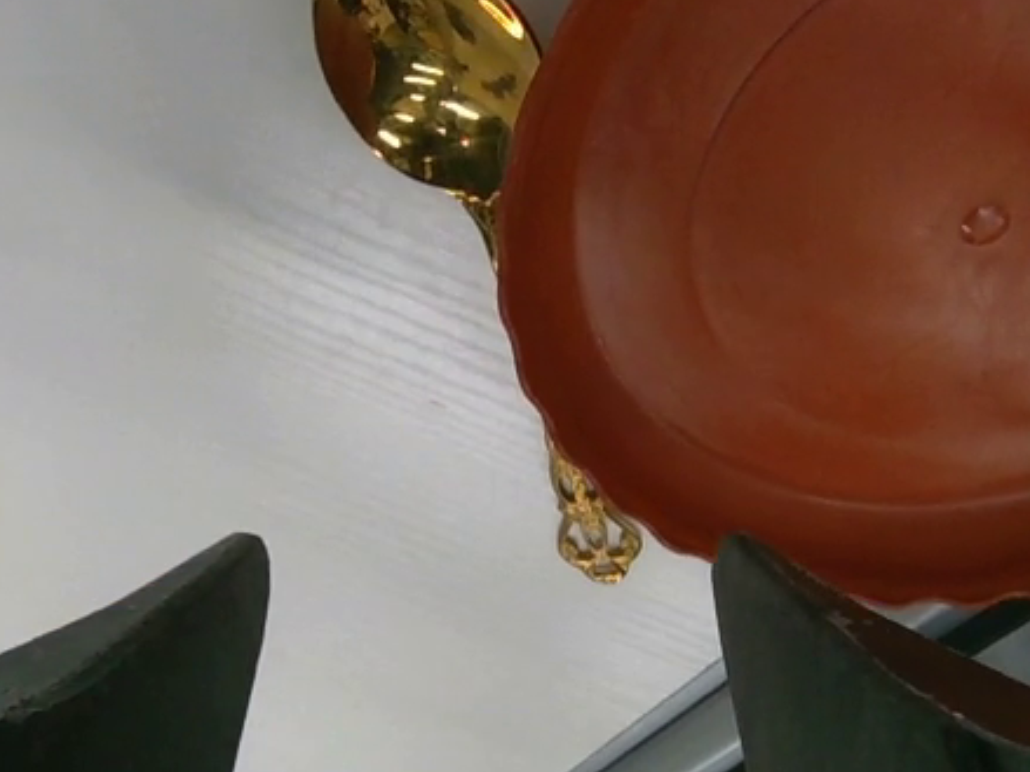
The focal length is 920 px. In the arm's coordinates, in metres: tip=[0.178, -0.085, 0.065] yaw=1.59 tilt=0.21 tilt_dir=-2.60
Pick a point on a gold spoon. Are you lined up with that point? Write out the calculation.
Gold spoon: at (425, 48)
Going straight down, the gripper lands at: (512, 394)
Error right in the image ≈ -0.015 m
Error up in the image ≈ 0.064 m
Image right, in the arm's axes = (cos(yaw), sin(yaw)) = (cos(1.59), sin(1.59)) = (-0.019, 1.000)
Image up, in the arm's axes = (-sin(yaw), cos(yaw)) = (-1.000, -0.019)
Move = error right * image right + error up * image up = -0.015 * (-0.019, 1.000) + 0.064 * (-1.000, -0.019) = (-0.064, -0.016) m
Target = tip + move = (0.178, -0.085) + (-0.064, -0.016) = (0.114, -0.101) m
Length of the move = sqrt((-0.064)^2 + (-0.016)^2) = 0.066 m
Lined up (within 0.02 m)? 0.066 >= 0.02, so no
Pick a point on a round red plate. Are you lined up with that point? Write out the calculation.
Round red plate: at (883, 212)
Going straight down, the gripper lands at: (512, 394)
Error right in the image ≈ 0.065 m
Error up in the image ≈ 0.036 m
Image right, in the arm's axes = (cos(yaw), sin(yaw)) = (cos(1.59), sin(1.59)) = (-0.019, 1.000)
Image up, in the arm's axes = (-sin(yaw), cos(yaw)) = (-1.000, -0.019)
Move = error right * image right + error up * image up = 0.065 * (-0.019, 1.000) + 0.036 * (-1.000, -0.019) = (-0.037, 0.064) m
Target = tip + move = (0.178, -0.085) + (-0.037, 0.064) = (0.141, -0.021) m
Length of the move = sqrt((-0.037)^2 + 0.064^2) = 0.074 m
Lined up (within 0.02 m)? 0.074 >= 0.02, so no
